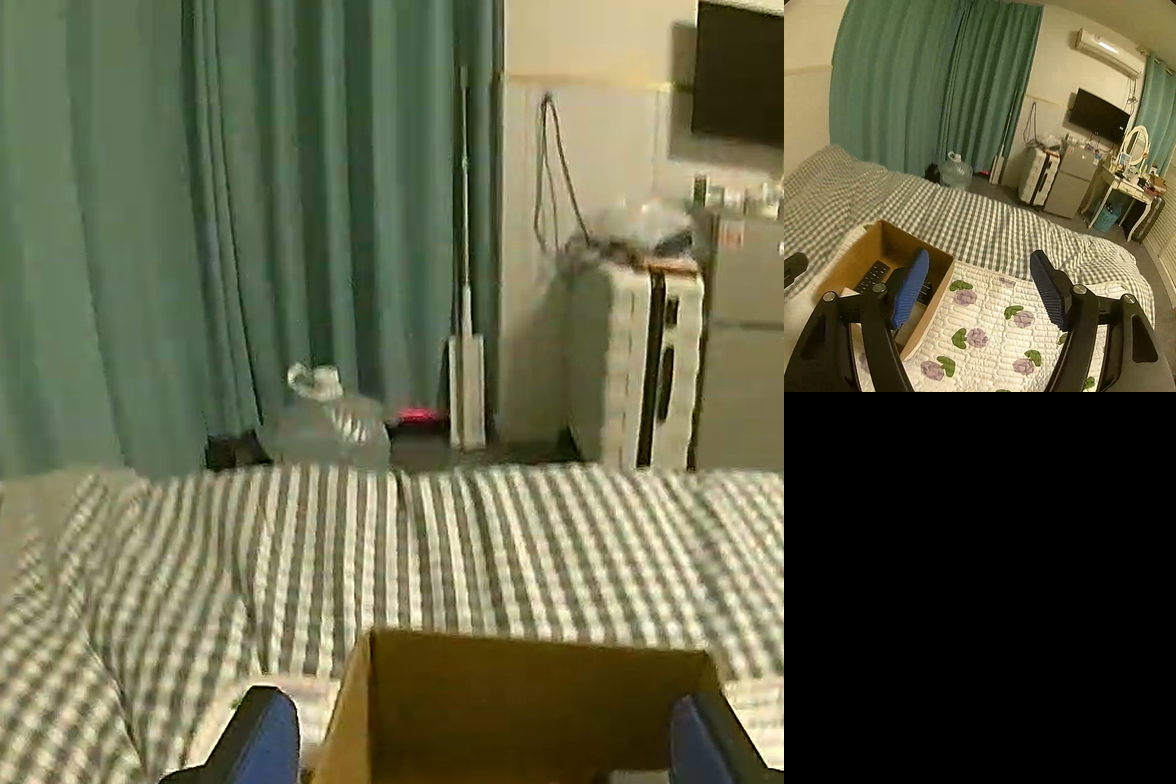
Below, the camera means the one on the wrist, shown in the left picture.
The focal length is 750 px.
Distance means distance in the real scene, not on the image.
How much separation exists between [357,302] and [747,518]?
1904 mm

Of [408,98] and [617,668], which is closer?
[617,668]

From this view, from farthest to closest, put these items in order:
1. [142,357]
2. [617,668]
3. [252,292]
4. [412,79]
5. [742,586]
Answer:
[252,292], [412,79], [142,357], [742,586], [617,668]

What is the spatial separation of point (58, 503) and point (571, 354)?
184.0 cm

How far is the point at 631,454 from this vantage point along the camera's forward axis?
201.1 centimetres

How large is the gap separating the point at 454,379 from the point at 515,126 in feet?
2.750

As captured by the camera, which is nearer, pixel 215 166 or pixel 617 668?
pixel 617 668

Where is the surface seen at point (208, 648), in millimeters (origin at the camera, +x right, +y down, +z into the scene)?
(-124, 164, 461)

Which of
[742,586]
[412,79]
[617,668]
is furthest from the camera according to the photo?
[412,79]

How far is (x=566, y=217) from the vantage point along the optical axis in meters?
2.216

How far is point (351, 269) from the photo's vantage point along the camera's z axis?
2370 millimetres

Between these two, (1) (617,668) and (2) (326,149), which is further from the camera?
(2) (326,149)

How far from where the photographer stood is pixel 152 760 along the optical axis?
38.1 cm

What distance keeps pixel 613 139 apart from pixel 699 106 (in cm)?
28.3

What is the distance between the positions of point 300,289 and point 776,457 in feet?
5.145

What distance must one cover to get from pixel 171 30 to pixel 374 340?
3.909 feet

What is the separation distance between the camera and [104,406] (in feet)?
5.218

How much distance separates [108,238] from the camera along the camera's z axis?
5.341ft

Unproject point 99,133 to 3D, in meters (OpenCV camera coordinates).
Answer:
(-0.670, -0.606, 1.557)

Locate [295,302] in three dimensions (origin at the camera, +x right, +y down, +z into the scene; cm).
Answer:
(-31.3, -29.1, 240.0)

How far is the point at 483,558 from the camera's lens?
0.574 metres

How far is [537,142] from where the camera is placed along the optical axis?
215.5cm

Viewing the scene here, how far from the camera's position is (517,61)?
2.093 metres
